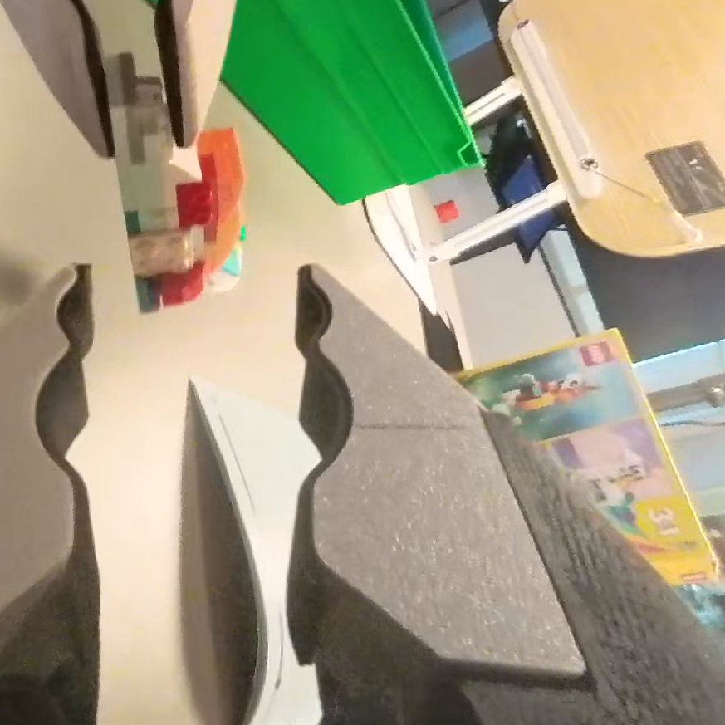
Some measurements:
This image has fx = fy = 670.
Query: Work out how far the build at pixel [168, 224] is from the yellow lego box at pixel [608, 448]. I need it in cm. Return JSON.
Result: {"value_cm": 48.0}
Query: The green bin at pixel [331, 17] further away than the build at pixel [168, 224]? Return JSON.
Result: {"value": true}
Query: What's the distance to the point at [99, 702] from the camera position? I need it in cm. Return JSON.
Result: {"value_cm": 15.7}
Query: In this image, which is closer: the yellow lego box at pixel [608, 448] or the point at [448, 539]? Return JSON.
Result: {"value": "point at [448, 539]"}
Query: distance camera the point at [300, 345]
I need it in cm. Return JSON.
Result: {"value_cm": 13.3}
